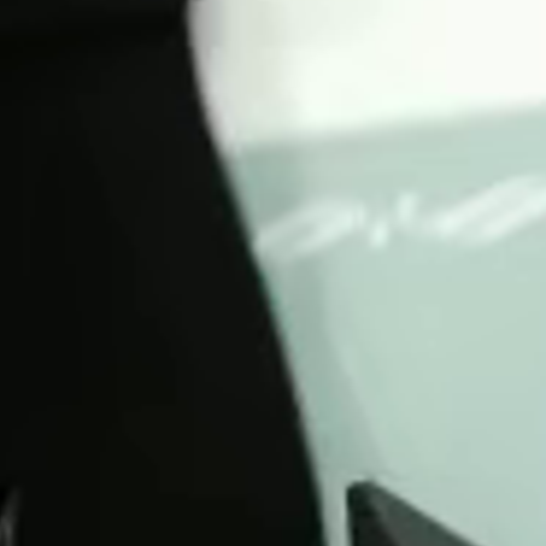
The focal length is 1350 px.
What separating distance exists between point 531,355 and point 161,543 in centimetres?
8.3

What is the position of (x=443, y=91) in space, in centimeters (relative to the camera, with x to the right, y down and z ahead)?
(3.2, -3.5, 25.8)

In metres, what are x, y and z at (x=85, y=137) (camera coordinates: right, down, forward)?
(-0.037, -0.026, 0.261)

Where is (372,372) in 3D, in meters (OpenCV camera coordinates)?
(0.021, 0.021, 0.283)

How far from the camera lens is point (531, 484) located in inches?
11.08

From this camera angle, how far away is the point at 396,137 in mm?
264

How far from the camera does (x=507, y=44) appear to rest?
0.252 meters

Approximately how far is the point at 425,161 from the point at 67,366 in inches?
3.19

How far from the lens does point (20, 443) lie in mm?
267

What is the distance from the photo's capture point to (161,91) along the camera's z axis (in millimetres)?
261

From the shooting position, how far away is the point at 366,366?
28.2cm

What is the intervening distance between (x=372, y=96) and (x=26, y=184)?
70 millimetres

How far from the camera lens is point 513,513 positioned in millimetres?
285

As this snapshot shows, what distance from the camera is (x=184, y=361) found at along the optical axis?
26.7cm

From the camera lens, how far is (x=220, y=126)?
272mm

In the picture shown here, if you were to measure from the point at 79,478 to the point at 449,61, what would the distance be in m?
0.109

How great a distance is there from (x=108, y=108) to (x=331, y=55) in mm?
44

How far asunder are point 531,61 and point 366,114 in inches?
1.27
